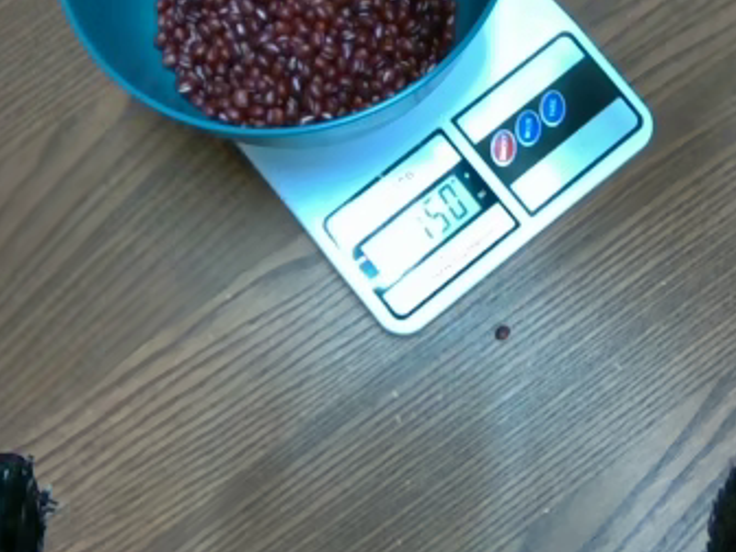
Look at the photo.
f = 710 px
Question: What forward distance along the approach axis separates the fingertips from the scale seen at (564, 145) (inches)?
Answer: 9.0 inches

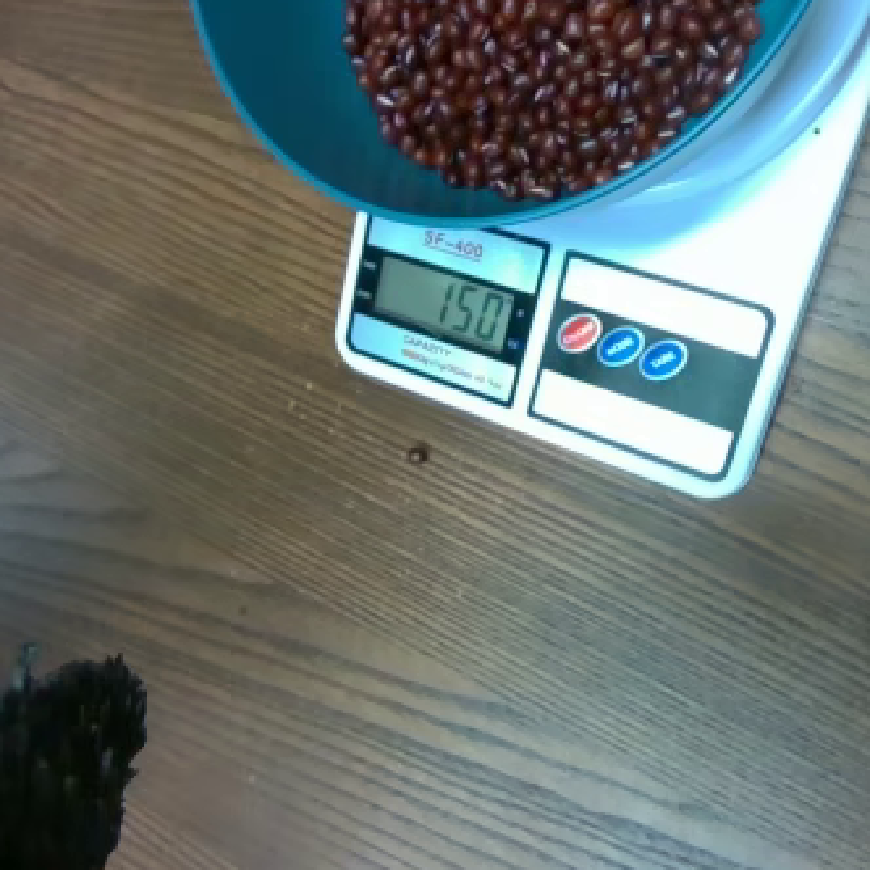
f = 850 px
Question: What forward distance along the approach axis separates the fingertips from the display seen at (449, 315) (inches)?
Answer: 7.9 inches

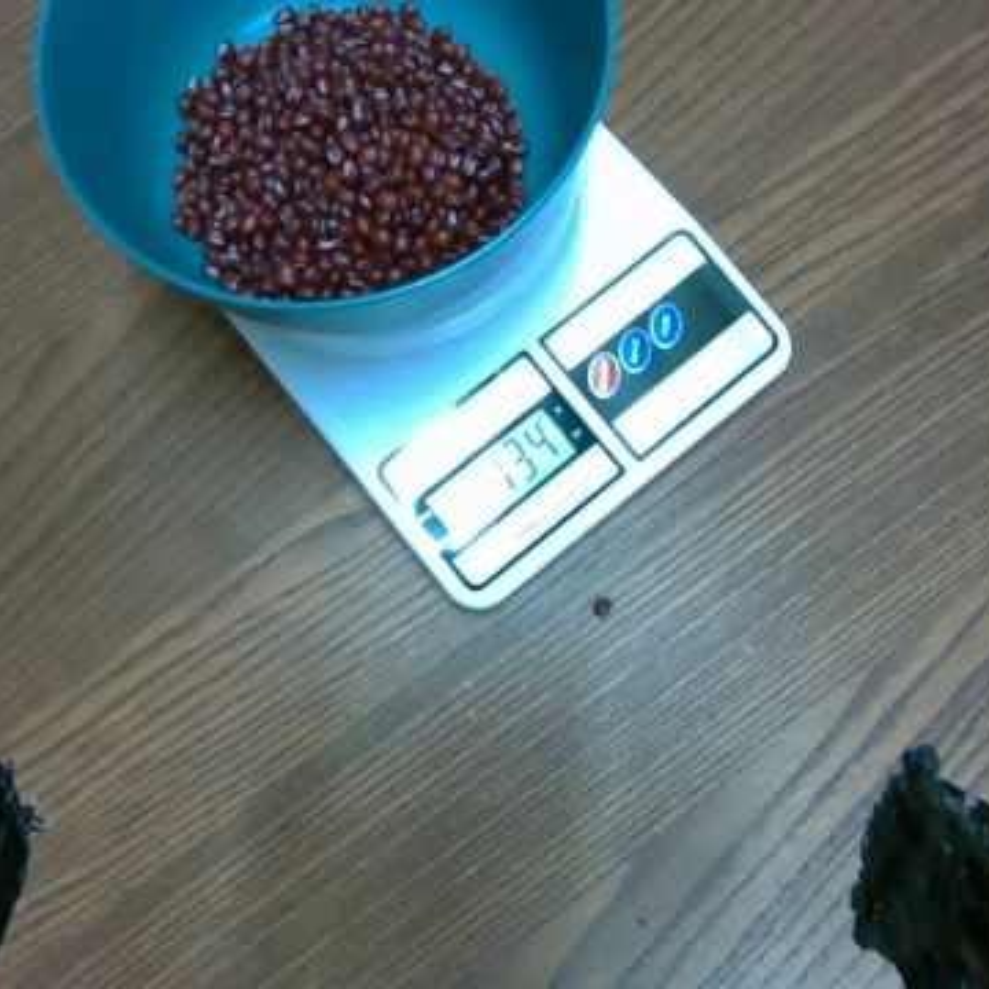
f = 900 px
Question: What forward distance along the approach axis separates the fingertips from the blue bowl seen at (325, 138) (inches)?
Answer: 9.8 inches

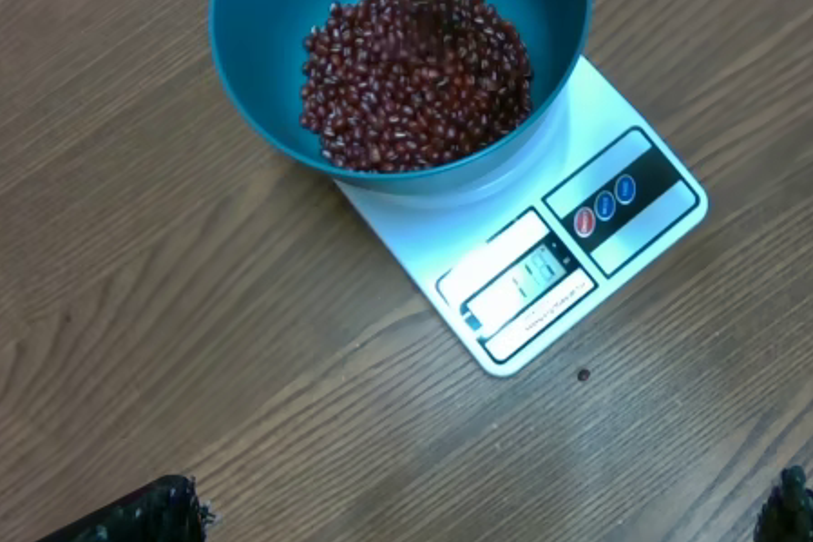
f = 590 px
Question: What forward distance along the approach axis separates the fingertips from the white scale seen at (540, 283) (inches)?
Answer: 8.3 inches

